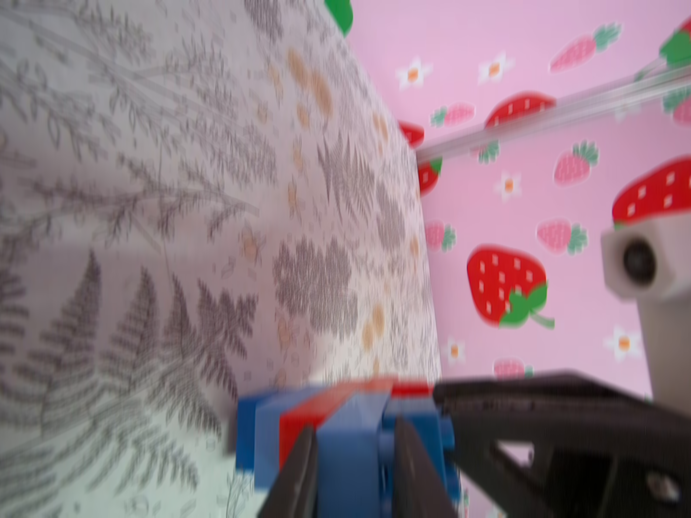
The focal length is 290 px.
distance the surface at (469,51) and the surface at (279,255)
~49.5 centimetres
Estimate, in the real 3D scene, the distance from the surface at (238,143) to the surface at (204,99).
~2.7 centimetres
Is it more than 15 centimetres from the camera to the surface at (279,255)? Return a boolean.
true
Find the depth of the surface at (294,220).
~22.6 centimetres
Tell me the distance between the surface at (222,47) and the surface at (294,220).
~10.9 centimetres
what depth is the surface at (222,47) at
~18.6 centimetres
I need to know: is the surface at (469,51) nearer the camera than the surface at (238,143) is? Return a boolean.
false
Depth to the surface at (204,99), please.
~16.7 centimetres
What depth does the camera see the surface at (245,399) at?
~15.2 centimetres
